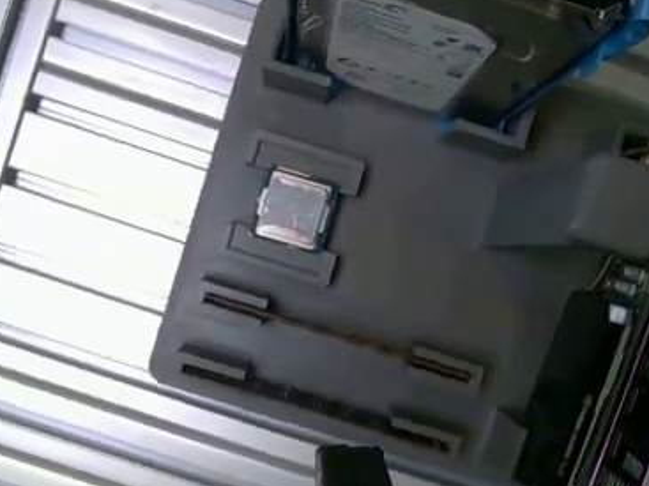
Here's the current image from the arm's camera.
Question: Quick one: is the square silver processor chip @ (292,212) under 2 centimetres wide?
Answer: No.

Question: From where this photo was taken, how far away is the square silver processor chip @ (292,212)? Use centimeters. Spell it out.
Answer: Thirty-four centimetres.

